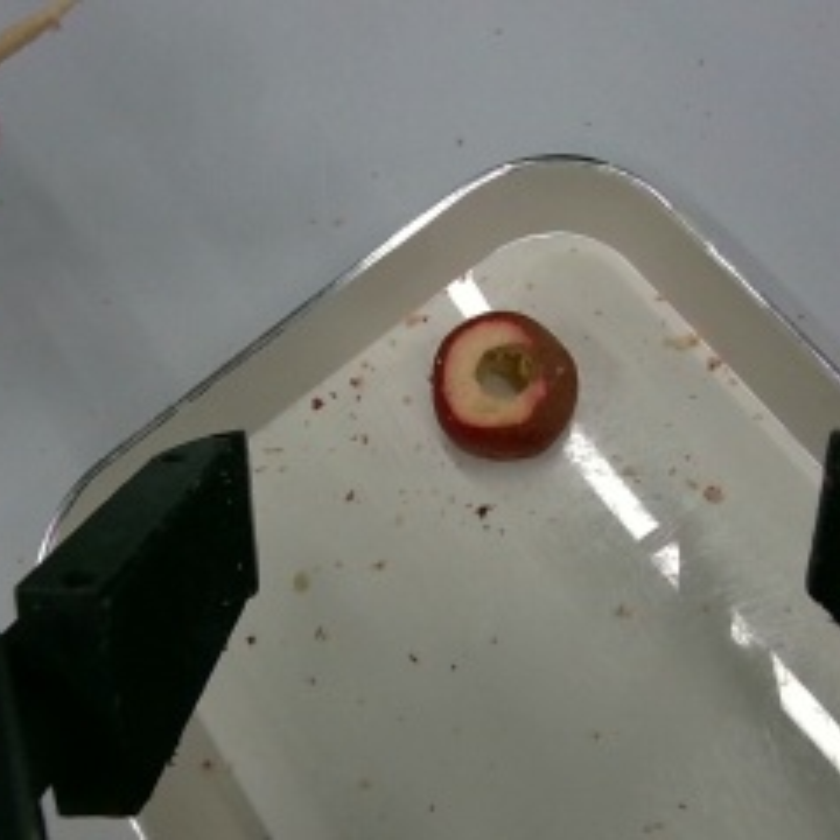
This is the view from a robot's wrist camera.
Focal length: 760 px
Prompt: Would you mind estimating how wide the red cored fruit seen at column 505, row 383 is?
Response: 0.027 m

